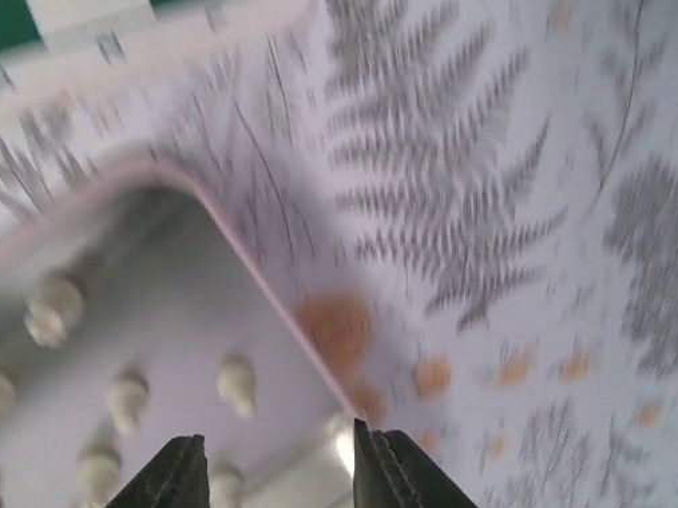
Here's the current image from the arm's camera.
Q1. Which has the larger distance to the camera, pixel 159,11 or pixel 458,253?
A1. pixel 458,253

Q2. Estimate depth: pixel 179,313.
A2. 214mm

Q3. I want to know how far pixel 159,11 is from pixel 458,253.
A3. 152mm

